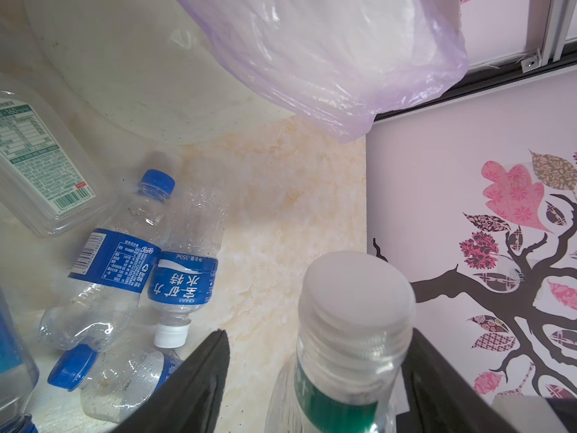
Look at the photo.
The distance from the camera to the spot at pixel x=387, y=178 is 71.7 centimetres.
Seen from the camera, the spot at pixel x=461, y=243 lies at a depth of 57.9 centimetres.
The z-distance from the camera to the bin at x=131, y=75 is 18.0 centimetres.
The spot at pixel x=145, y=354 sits 27.1 centimetres from the camera.
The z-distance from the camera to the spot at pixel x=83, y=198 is 20.8 centimetres.
